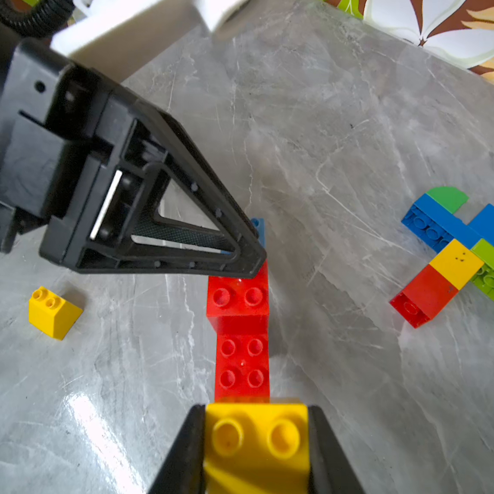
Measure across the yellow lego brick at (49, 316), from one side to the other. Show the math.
Physical size ≈ 3.6 cm
Edges: (41, 331), (61, 297)
Size in the image = sqrt((61 - 41)^2 + (331 - 297)^2) = 39 px
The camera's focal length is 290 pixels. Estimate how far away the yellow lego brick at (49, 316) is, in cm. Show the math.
Depth = focal length * physical size / size in the image = 290 * 3.6 / 39 = 26.8 cm
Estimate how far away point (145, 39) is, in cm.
12.0
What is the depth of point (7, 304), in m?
0.29
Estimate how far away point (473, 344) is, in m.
0.26
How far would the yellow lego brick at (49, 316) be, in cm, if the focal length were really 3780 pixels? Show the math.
Depth = focal length * physical size / size in the image = 3780 * 3.6 / 39 = 348.9 cm
